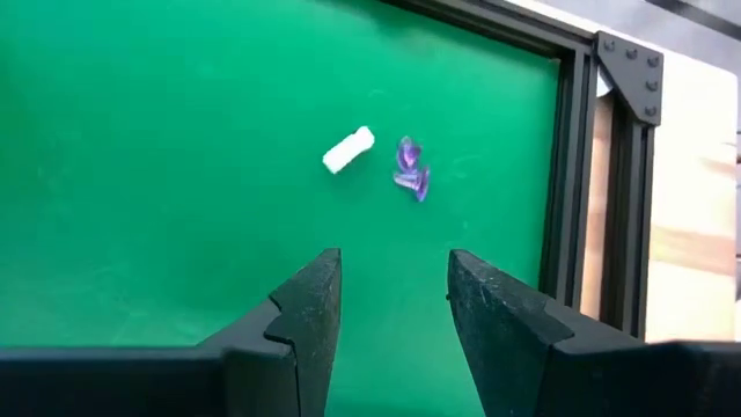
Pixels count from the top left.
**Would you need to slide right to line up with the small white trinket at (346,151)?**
no

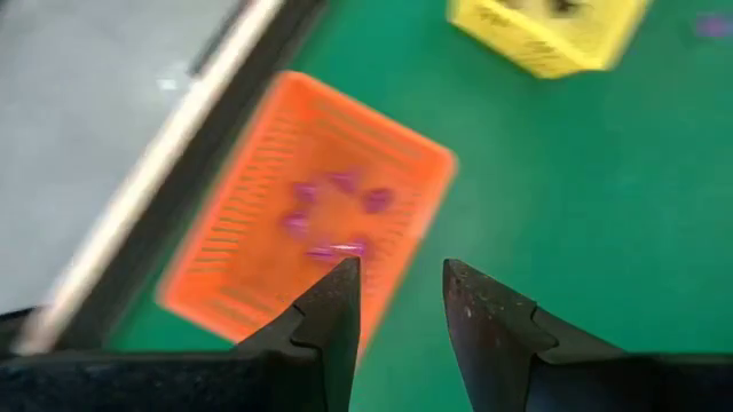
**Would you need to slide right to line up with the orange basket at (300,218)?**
no

